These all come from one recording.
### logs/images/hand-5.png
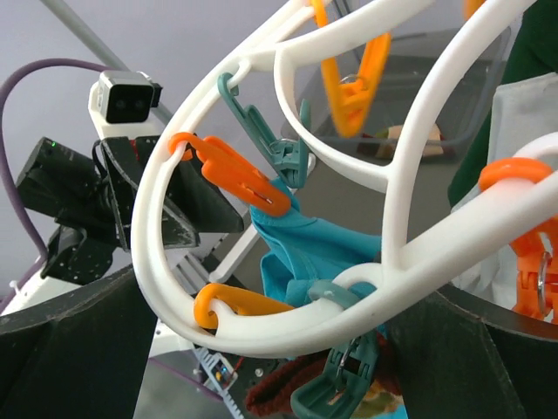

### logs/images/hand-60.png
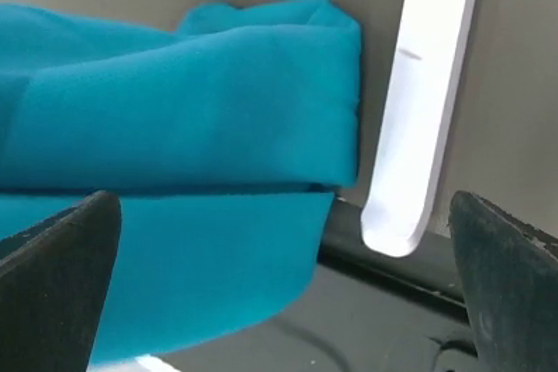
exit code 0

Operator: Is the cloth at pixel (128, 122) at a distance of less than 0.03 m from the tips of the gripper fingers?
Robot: No
